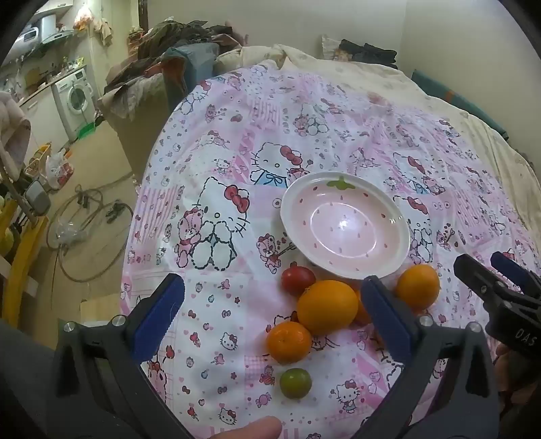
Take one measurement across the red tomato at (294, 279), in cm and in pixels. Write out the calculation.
True span ≈ 3.7 cm
Opposite edges: (283, 290), (308, 268)
Span in the image = √((308 - 283)² + (290 - 268)²) = 33 px
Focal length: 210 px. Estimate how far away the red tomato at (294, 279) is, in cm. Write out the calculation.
Distance = focal length · true span / span in the image = 210 · 3.7 / 33 = 23.5 cm
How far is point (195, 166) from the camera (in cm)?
32.5
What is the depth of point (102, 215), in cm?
85.9
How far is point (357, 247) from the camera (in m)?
0.278
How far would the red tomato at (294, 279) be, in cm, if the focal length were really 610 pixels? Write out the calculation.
Distance = focal length · true span / span in the image = 610 · 3.7 / 33 = 68.4 cm
